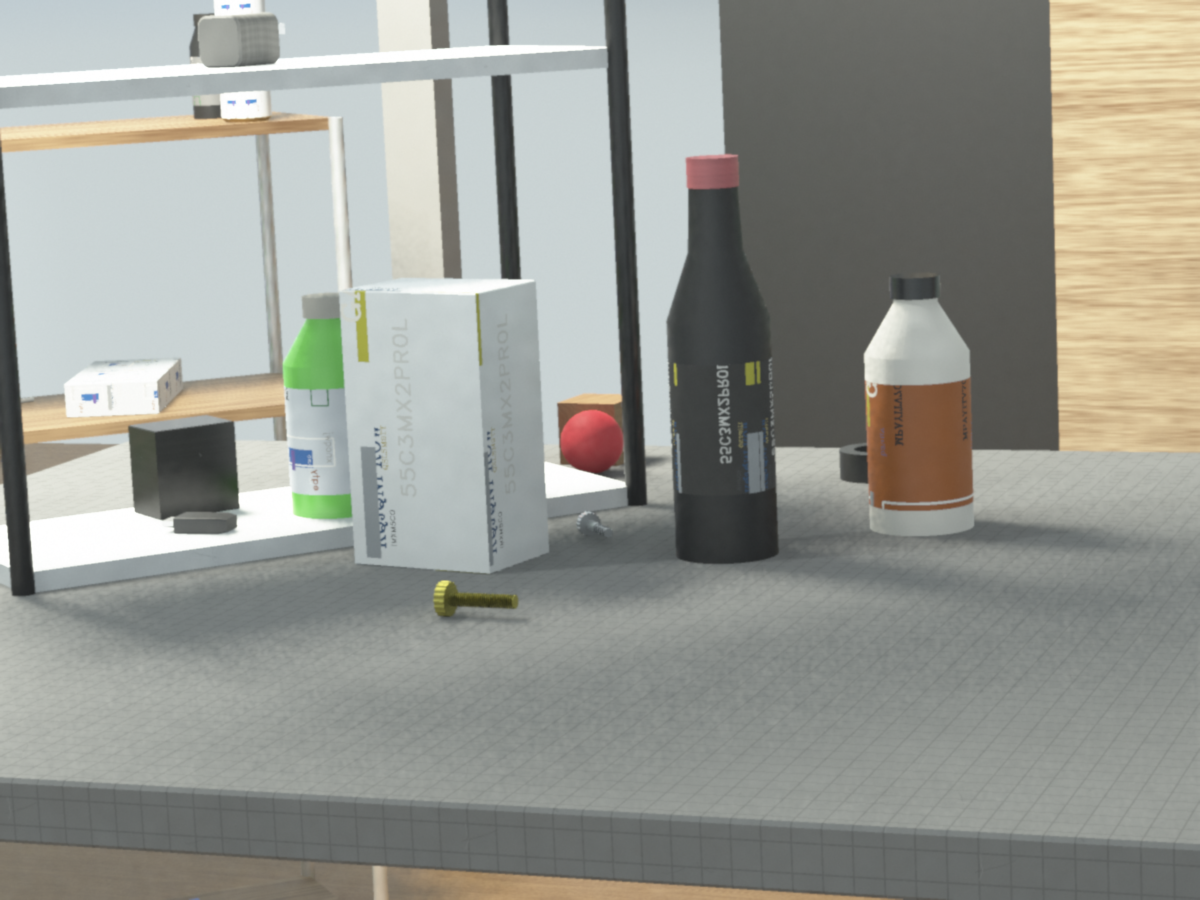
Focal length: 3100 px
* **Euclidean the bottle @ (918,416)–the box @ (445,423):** 0.9 ft
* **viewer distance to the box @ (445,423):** 5.8 ft
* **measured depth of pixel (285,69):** 6.0 ft
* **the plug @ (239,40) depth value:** 6.1 ft
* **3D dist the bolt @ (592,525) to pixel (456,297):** 0.6 ft
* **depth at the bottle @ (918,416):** 6.0 ft
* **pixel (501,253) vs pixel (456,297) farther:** pixel (501,253)
